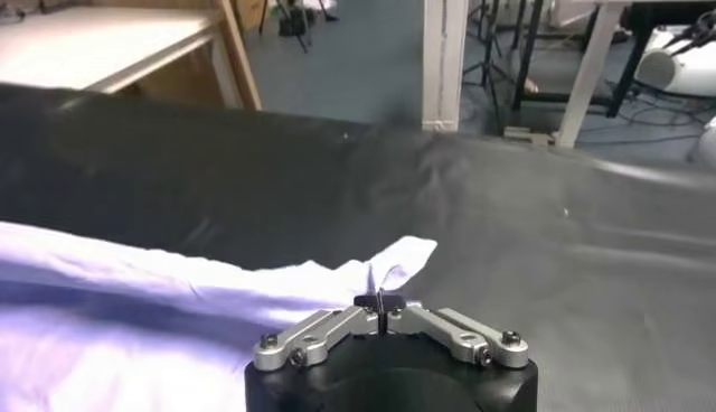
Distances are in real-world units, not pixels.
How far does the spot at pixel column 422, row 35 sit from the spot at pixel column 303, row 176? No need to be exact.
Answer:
Around 325 cm
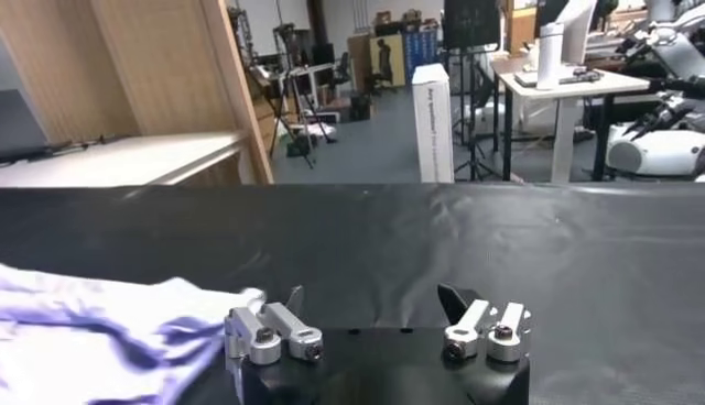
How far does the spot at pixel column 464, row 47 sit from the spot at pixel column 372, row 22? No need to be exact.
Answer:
Around 443 cm
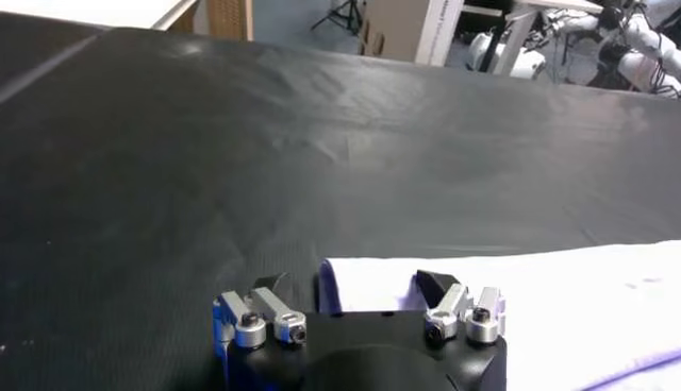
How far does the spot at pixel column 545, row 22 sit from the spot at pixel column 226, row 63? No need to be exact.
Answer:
Around 230 cm
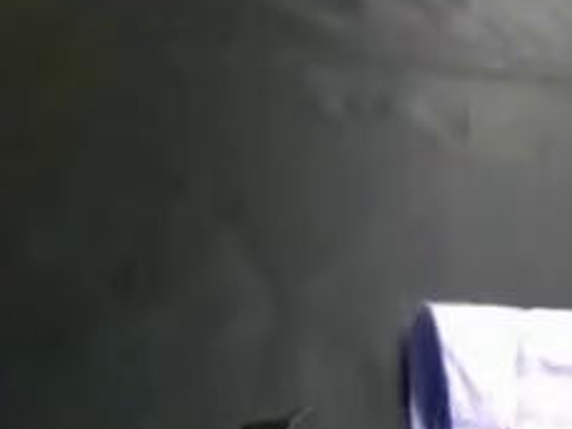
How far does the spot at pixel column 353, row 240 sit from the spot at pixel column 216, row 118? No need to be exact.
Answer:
Around 11 cm
